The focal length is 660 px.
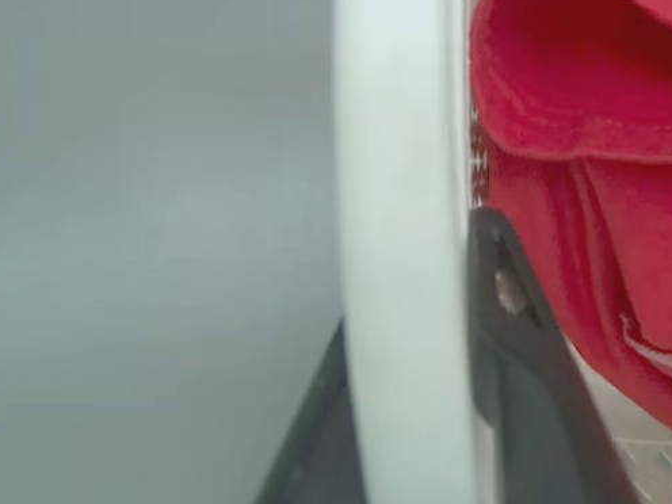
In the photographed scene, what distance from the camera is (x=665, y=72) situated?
0.12m

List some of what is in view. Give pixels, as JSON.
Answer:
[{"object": "small round screw", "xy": [508, 290]}]

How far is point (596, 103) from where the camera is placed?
0.12 metres

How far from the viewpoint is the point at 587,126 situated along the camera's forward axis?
0.12 metres

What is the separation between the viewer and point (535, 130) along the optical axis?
123 millimetres

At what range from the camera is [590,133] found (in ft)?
0.39
